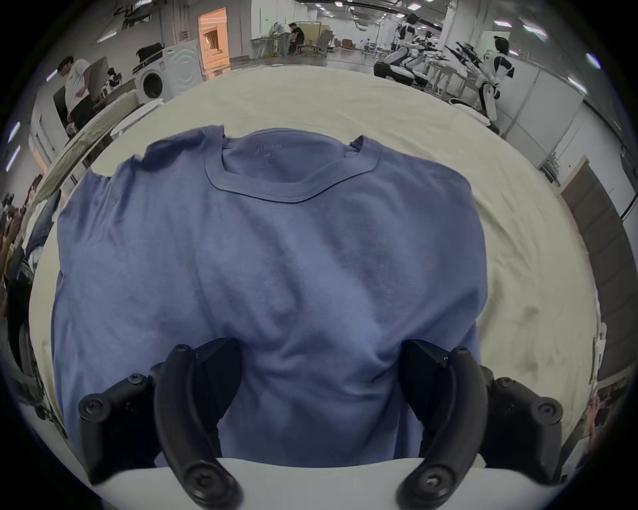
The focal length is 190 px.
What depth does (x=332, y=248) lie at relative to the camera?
0.509 ft

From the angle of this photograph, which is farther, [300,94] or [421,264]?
[300,94]

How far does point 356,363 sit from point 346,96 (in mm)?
397

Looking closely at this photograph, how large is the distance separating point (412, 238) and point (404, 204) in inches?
1.43

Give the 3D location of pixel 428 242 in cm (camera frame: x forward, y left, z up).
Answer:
(15.8, -10.3, 1.2)

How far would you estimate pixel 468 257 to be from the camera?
15.0 cm

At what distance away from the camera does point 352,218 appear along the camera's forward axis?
0.16 m

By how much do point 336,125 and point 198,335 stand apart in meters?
0.27

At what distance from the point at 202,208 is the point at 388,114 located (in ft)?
1.00

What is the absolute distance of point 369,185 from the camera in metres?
0.17

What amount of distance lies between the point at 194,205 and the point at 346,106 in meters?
0.26

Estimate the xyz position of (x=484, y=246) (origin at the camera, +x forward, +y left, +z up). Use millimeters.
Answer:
(156, -181, 11)

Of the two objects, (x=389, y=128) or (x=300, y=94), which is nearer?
(x=389, y=128)

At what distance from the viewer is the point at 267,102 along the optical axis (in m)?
0.23

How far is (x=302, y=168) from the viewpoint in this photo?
7.06 inches

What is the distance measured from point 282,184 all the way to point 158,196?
15.8 cm

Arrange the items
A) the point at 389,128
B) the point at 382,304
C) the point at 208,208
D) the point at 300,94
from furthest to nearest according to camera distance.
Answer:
the point at 300,94 → the point at 389,128 → the point at 208,208 → the point at 382,304

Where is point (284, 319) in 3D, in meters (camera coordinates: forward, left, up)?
(0.133, 0.026, -0.047)

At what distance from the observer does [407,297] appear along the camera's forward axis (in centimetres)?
13.8

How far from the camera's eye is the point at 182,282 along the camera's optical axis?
0.464 feet

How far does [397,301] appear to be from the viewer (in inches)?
5.44

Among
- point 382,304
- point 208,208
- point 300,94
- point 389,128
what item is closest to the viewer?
point 382,304

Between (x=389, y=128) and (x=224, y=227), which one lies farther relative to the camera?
(x=389, y=128)
